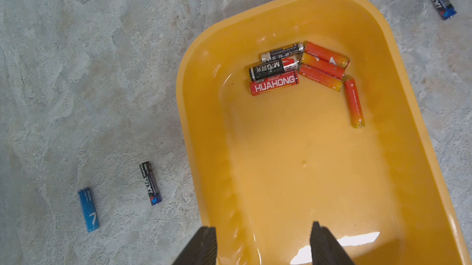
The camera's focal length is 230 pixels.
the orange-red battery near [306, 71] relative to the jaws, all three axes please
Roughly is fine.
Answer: right by 0.04 metres, up by 0.01 metres and forward by 0.15 metres
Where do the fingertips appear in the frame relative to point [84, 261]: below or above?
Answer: above
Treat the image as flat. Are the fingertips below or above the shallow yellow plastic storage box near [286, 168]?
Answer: below
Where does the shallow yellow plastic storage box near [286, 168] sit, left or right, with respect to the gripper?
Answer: right
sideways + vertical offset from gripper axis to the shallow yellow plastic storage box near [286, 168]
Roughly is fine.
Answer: right by 0.02 metres and down by 0.06 metres
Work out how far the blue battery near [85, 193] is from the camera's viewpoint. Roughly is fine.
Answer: 0.24 metres
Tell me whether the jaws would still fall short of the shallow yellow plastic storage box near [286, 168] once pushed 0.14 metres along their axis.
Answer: no
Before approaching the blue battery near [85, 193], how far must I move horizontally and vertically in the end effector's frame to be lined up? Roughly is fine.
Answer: left by 0.19 metres and down by 0.10 metres
